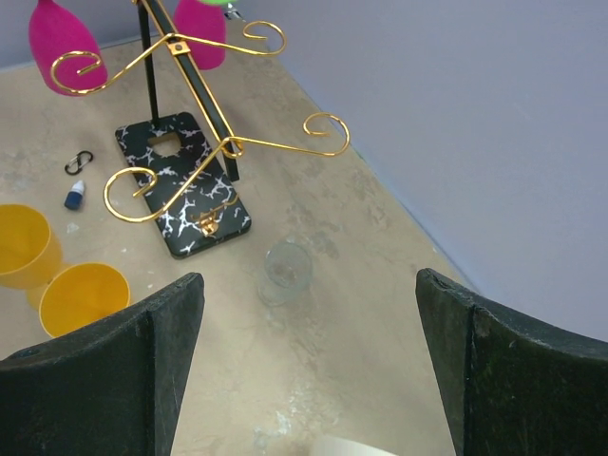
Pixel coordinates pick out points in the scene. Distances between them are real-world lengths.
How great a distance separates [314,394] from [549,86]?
1.748 feet

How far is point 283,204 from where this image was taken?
0.68 metres

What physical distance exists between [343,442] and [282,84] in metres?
0.70

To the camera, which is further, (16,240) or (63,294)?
(16,240)

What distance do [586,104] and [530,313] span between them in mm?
366

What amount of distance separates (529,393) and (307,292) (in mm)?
558

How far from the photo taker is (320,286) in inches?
24.91

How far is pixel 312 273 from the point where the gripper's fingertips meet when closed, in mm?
494

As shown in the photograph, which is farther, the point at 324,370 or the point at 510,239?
the point at 510,239

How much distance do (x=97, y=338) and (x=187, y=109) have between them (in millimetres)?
714

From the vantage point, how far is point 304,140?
0.76 m

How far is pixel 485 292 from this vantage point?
0.71 m

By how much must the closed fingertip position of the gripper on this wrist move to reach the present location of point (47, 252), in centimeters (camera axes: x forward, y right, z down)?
(24.5, -28.1, 0.5)

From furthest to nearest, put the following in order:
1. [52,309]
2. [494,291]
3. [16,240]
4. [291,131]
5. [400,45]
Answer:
[291,131]
[494,291]
[400,45]
[16,240]
[52,309]

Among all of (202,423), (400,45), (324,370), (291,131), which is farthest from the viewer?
(291,131)

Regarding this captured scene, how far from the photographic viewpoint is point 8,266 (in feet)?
1.45

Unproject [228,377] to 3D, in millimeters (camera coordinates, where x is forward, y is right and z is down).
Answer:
(535, -118, 208)

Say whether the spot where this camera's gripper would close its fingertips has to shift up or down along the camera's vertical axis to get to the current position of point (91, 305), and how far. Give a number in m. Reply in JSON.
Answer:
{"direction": "down", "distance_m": 0.072}

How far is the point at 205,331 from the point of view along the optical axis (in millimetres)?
554

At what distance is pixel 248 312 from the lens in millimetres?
582

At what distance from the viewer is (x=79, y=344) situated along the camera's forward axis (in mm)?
78

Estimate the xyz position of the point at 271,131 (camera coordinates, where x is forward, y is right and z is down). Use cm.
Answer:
(74.9, -7.9, -20.3)

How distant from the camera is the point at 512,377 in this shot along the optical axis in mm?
78

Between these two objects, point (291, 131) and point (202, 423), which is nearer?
point (202, 423)

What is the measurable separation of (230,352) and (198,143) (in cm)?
36.7

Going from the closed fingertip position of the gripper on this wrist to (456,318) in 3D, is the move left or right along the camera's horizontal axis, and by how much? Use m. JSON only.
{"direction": "right", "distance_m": 0.043}

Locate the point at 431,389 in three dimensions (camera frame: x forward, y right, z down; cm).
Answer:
(60.5, 19.8, 25.5)
